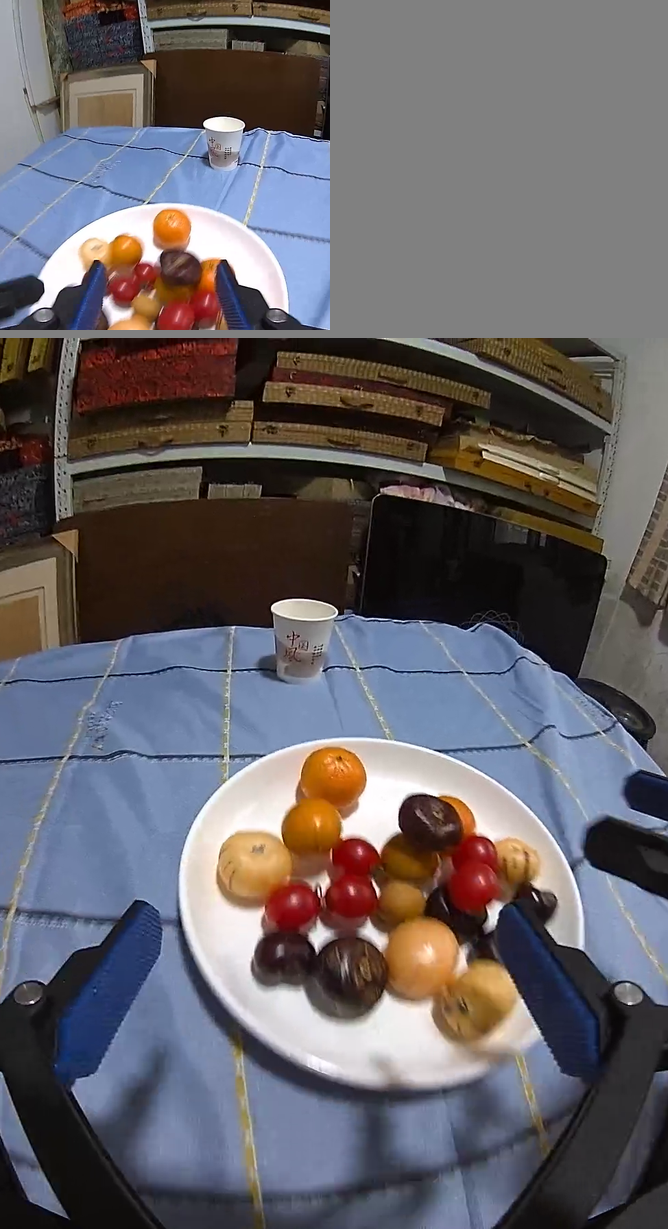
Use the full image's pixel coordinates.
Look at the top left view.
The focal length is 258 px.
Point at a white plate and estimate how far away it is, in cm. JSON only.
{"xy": [265, 263], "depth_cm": 25.2}
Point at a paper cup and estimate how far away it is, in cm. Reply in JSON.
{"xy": [223, 144], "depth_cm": 42.6}
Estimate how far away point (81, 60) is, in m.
1.45
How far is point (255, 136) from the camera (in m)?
0.55
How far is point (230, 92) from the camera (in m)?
1.15
